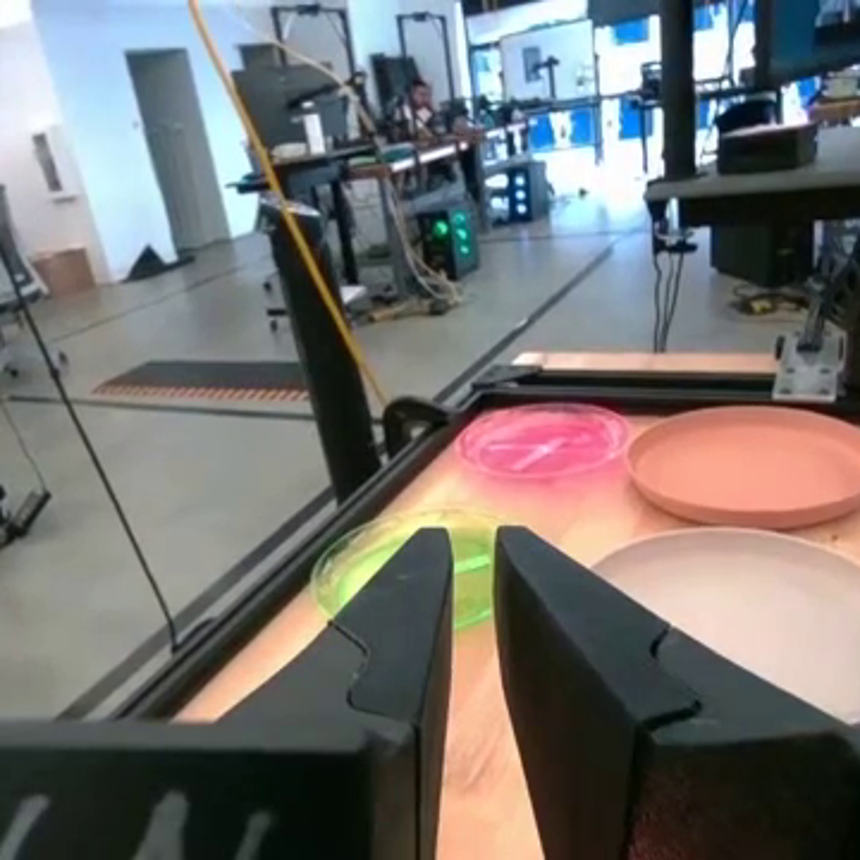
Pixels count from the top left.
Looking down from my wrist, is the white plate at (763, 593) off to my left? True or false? false
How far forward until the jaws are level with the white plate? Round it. approx. 32 cm
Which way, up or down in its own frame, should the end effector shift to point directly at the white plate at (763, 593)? down
